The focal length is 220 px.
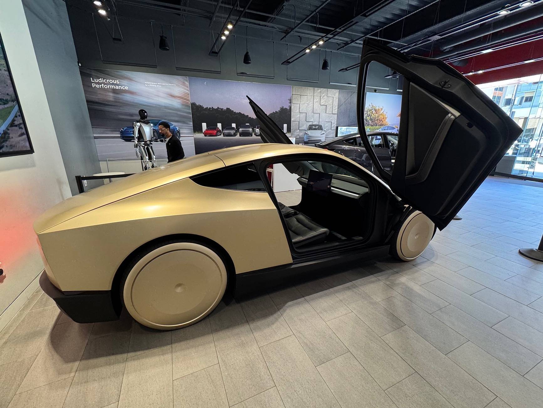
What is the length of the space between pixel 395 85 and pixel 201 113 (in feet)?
26.2

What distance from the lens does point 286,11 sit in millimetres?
5684

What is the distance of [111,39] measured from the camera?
5.28 metres

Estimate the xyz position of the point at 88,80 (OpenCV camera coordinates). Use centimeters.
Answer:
(-430, -291, 529)

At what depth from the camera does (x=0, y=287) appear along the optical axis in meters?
1.60

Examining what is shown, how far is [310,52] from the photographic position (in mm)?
6953

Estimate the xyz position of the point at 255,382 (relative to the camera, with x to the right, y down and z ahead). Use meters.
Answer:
(-0.09, 0.97, 1.22)

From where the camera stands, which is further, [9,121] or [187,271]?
[9,121]

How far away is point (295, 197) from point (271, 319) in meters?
3.50

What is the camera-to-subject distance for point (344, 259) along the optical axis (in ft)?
6.43

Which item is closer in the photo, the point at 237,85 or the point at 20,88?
the point at 20,88

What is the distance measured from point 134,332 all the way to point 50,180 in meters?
2.01

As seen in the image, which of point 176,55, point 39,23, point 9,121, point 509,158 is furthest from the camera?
point 509,158

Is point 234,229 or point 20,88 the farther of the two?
point 20,88

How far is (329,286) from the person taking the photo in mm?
2006

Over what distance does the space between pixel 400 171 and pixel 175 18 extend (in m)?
6.77

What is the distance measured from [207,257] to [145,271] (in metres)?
0.36

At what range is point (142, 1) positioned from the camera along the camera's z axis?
171 inches

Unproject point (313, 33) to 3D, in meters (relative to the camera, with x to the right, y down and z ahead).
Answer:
(1.05, -4.25, 5.59)

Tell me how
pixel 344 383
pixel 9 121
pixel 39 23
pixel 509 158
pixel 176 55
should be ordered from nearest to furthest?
pixel 344 383
pixel 9 121
pixel 39 23
pixel 176 55
pixel 509 158

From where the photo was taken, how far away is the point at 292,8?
5559 mm

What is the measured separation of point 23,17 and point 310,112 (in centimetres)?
676

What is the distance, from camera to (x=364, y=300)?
1823 millimetres
